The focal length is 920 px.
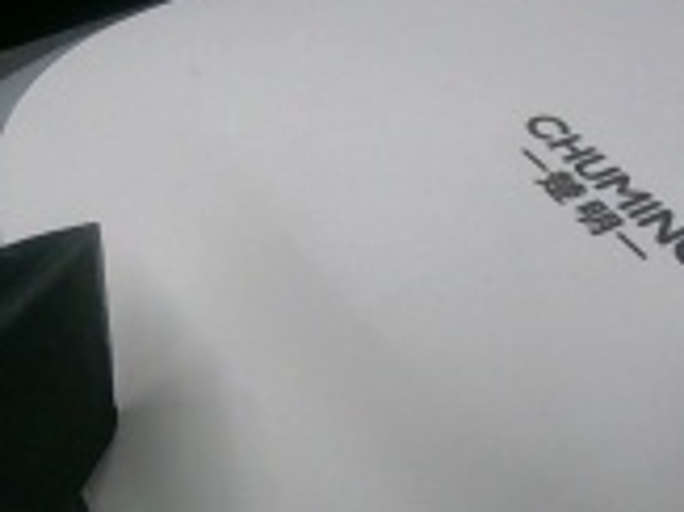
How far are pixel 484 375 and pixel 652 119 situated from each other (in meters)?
0.060

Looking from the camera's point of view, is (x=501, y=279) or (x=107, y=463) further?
(x=501, y=279)

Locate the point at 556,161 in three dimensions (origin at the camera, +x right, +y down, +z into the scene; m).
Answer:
(0.033, -0.014, 0.138)

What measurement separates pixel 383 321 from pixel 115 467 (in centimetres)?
3.9

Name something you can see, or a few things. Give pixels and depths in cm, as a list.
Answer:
- cooker lid (509, 367): 11.2 cm

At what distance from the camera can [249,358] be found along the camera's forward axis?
0.378 ft

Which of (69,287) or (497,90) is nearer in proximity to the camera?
(69,287)

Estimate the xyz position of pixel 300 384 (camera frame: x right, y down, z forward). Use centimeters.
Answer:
(-0.5, 1.6, 11.2)

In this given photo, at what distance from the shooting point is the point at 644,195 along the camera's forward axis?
133mm

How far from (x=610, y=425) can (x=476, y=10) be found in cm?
9.2

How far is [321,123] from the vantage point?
147mm

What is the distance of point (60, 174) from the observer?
13.9cm

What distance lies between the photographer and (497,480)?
102mm

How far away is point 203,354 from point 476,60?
0.080m

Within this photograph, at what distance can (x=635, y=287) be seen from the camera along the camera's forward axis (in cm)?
12.0

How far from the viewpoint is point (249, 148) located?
142 millimetres

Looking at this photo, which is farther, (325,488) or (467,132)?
(467,132)

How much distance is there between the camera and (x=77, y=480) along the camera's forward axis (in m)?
0.086
